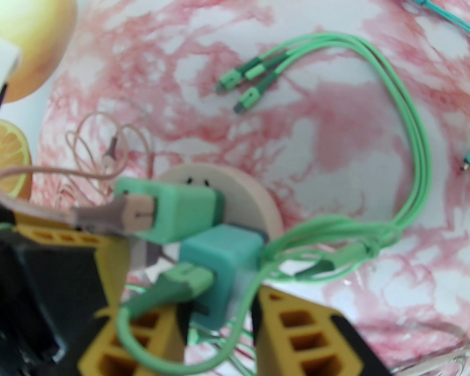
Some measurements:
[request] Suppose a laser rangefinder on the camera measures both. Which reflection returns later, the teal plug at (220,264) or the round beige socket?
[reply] The round beige socket.
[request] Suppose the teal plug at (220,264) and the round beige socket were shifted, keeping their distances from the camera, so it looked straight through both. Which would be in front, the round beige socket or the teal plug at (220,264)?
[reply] The teal plug.
